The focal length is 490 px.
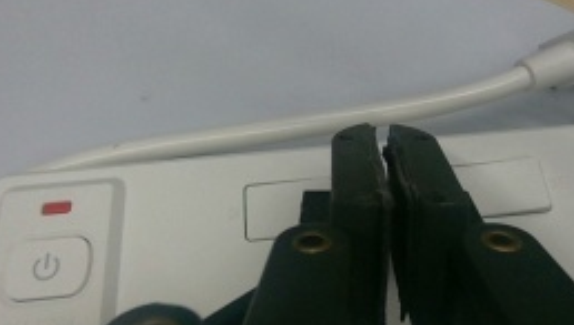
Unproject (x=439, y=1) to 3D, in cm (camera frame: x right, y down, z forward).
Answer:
(5.6, -5.9, 17.0)

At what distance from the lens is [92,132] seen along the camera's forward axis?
0.518 ft

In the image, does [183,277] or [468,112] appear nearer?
[183,277]

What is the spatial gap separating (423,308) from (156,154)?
0.299 feet

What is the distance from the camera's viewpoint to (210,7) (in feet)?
0.575

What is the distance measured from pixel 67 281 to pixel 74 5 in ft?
0.363

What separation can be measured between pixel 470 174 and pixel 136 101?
0.107 meters

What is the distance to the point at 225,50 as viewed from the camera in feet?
0.549

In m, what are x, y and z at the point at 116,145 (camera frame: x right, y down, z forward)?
(-0.048, -0.005, 0.144)

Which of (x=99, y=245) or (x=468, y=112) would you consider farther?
(x=468, y=112)

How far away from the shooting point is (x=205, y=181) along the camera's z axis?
0.396ft

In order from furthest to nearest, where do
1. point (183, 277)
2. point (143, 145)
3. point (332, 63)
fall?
point (332, 63), point (143, 145), point (183, 277)

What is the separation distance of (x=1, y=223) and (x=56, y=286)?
0.022 meters

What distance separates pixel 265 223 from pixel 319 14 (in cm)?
8.9

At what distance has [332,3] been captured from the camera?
0.173 m

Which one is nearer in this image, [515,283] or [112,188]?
[515,283]

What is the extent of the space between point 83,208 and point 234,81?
0.065 metres

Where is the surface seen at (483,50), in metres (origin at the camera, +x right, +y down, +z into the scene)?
(0.069, -0.039, 0.160)

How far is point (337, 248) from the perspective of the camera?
0.069m

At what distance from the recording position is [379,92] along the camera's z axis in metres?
0.156

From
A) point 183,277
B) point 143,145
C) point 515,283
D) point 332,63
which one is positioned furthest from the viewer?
point 332,63

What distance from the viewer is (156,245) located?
11.5cm

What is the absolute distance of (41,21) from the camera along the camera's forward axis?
0.583 feet
